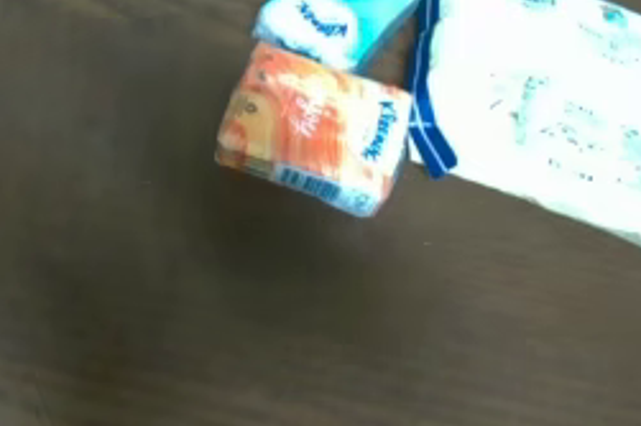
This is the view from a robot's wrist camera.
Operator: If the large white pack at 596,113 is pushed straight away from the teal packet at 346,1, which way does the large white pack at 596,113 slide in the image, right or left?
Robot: Right
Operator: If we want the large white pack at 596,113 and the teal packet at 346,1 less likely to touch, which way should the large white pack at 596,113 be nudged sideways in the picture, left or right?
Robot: Right
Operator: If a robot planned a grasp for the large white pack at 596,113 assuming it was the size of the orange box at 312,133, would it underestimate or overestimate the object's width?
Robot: Underestimate
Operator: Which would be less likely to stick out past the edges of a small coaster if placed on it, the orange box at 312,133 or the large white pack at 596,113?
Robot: The orange box
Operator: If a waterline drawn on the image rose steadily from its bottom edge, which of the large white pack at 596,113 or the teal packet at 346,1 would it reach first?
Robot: The large white pack
